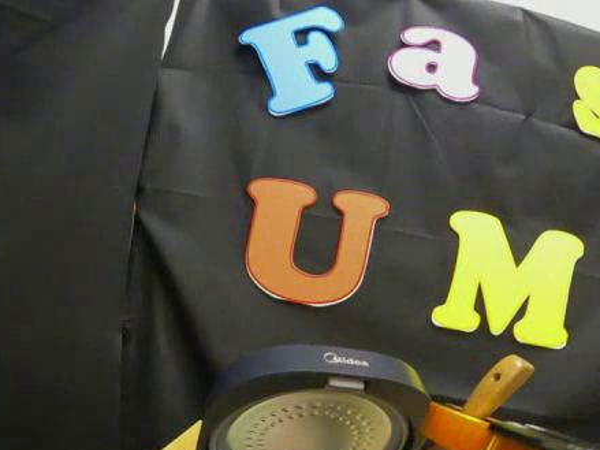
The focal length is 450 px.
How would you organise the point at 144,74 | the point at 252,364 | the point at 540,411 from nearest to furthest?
the point at 252,364, the point at 540,411, the point at 144,74

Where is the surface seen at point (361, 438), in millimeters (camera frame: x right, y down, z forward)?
(67, 229, 372)

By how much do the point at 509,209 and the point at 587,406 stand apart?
1.838ft

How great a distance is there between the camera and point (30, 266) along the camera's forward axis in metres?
0.757

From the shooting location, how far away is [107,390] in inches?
36.47

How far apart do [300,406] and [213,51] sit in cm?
106.2

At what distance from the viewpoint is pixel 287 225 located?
38.66 inches

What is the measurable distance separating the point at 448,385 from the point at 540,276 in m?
0.343

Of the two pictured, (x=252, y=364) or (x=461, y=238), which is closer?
(x=252, y=364)

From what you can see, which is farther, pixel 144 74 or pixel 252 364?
pixel 144 74

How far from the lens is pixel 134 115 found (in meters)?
0.986

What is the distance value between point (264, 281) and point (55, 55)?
742 mm

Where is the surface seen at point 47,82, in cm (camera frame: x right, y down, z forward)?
(-50.4, -36.8, 76.5)

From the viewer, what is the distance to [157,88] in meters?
1.082

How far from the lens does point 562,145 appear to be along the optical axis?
0.921 m

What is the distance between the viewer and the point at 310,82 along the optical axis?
1.054m

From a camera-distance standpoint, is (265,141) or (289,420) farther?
(265,141)

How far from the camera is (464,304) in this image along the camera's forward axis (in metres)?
0.888

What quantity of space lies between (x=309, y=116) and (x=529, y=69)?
24.08 inches

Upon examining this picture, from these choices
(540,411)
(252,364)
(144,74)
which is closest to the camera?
(252,364)

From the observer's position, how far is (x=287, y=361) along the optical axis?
325mm

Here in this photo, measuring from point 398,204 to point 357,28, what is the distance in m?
0.550

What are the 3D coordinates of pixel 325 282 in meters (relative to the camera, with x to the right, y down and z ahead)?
(0.058, 0.140, 0.945)
